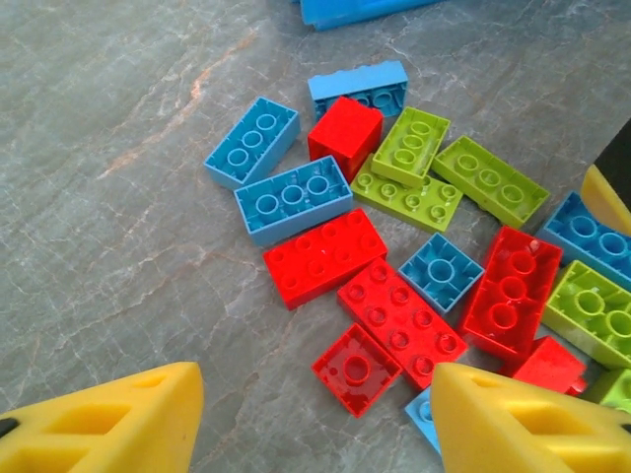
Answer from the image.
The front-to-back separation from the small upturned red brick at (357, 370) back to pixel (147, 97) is 0.11 m.
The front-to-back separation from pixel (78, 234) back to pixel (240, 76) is 0.05 m.
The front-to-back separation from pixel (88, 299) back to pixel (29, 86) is 0.08 m.
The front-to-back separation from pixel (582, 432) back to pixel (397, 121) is 0.18 m.
